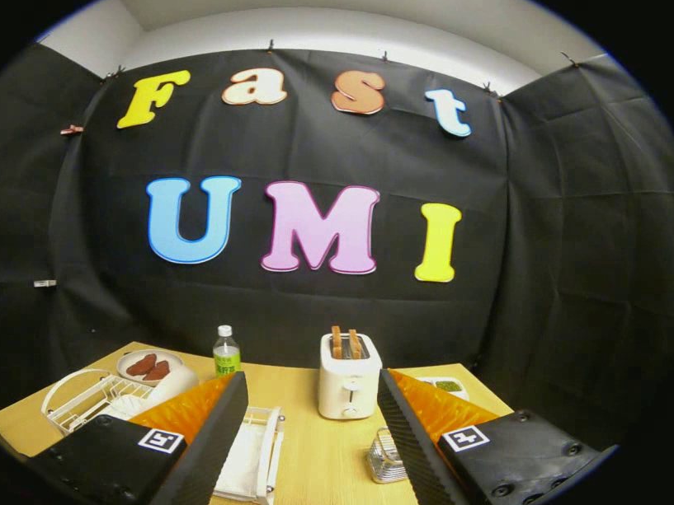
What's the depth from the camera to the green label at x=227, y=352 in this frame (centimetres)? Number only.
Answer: 50.3
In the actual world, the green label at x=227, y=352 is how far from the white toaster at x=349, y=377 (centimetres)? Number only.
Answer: 26.3
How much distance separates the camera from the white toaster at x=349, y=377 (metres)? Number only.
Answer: 0.452
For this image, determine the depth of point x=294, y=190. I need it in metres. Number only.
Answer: 0.790
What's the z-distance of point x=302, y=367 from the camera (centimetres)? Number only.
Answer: 79.6
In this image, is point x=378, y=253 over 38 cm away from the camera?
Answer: Yes.
